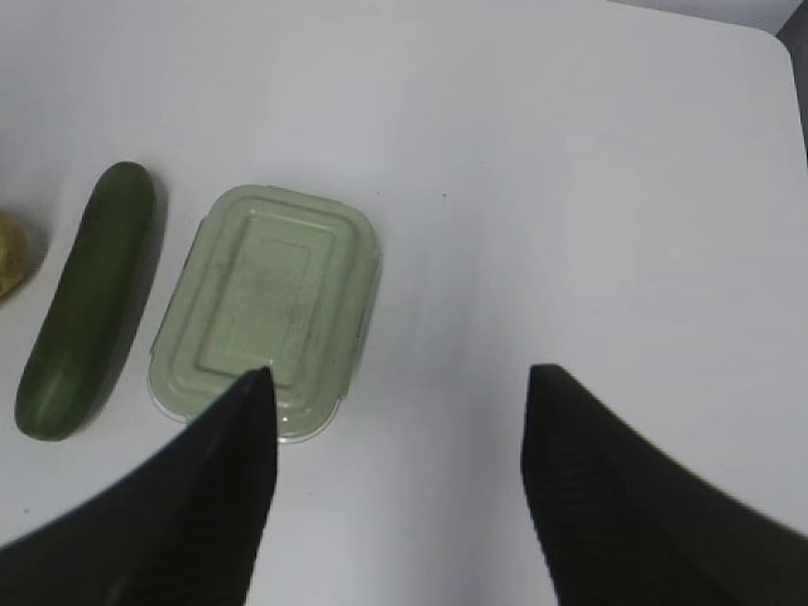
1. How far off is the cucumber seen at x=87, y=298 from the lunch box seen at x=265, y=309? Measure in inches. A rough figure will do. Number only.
4
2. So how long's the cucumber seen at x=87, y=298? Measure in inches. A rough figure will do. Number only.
7
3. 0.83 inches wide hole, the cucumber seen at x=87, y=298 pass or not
No
